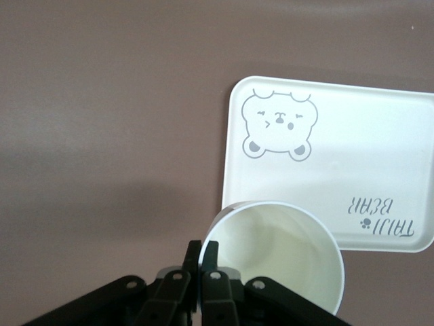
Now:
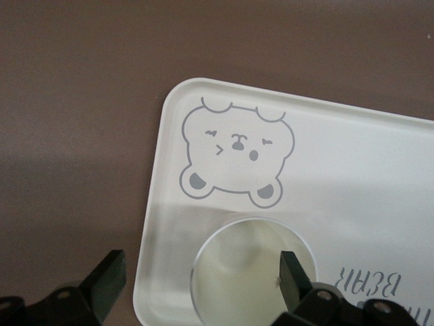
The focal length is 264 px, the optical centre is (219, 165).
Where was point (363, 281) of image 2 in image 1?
[367, 205]
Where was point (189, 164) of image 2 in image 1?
[248, 135]
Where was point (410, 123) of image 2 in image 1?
[399, 94]
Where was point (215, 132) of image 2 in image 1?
[263, 112]
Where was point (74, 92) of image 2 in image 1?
[166, 92]
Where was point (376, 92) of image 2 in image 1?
[374, 73]
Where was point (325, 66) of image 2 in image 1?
[337, 57]
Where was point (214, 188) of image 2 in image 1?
[265, 150]
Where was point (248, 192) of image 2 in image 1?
[288, 151]
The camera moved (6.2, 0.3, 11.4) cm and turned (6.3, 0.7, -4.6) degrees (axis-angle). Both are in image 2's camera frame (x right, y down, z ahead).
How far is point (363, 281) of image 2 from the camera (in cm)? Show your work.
Match in image 1: (367, 205)
Lens distortion: small
Without the rotation = (367, 205) rotated by (-6.3, -0.7, 4.6) degrees = (362, 247)
Disparity in y = 247 − 281 = -34 px
Pixels from centre = 247 − 165 = 82 px
Depth = (focal length × move down − pixels from centre × move ahead) ÷ disparity = (264 × 0.3 − 82 × 11.4) ÷ (-34) = (79.2 − 934.8) ÷ (-34) = -855.6 ÷ (-34) = 25.2 cm
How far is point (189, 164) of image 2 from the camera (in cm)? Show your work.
Match in image 1: (248, 135)
Lens distortion: small
Without the rotation = (248, 135) rotated by (-6.3, -0.7, 4.6) degrees = (246, 166)
Disparity in x = 246 − 189 = 57 px
Pixels from centre = 246 − 219 = 27 px
Depth = (focal length × move right − pixels from centre × move ahead) ÷ disparity = (264 × 6.2 − 27 × 11.4) ÷ 57 = (1636.8 − 307.8) ÷ 57 = 1329 ÷ 57 = 23.3 cm
